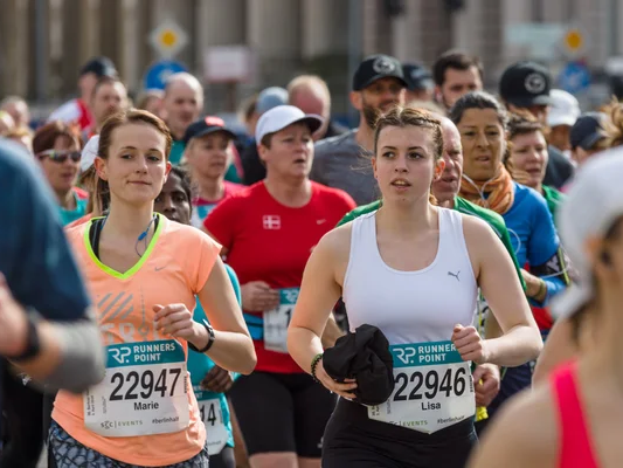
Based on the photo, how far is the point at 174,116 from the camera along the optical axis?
22626 millimetres

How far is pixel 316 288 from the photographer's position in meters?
11.3

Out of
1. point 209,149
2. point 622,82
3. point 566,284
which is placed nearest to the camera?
point 566,284

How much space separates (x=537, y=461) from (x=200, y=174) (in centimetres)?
1260

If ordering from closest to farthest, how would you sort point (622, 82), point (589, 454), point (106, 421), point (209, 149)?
point (589, 454) → point (106, 421) → point (209, 149) → point (622, 82)

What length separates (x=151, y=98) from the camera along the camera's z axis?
25.6 m

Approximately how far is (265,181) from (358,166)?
1135 mm

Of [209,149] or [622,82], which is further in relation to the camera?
[622,82]

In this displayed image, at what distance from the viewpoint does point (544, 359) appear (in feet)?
27.2

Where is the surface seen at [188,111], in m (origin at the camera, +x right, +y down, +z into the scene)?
(-0.84, -0.84, 22.69)

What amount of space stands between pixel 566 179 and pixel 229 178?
3.56 m

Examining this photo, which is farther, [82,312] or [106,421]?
[106,421]

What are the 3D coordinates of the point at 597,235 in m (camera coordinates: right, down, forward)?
(0.51, 0.00, 5.85)

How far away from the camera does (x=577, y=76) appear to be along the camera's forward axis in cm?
4803

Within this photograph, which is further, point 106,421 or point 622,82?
point 622,82

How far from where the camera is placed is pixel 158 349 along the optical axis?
436 inches

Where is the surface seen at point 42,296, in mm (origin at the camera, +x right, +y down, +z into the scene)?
(-528, 123, 6477)

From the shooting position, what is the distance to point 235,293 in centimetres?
1219

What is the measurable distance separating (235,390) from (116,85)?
9.15 m

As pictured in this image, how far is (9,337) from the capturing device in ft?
19.3

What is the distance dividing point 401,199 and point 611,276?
543 centimetres

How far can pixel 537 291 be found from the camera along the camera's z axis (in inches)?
549

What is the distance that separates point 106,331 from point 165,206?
279 centimetres
